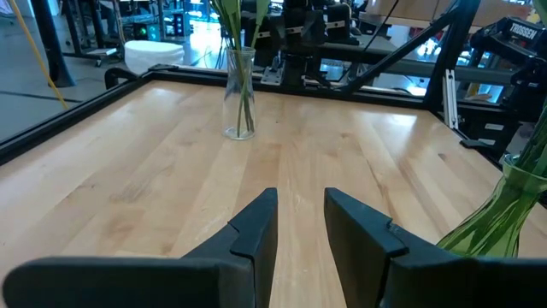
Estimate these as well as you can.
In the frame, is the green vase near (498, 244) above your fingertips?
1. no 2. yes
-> 1
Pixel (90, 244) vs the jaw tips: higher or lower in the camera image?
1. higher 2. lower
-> 2
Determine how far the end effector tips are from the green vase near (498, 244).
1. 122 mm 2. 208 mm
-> 2
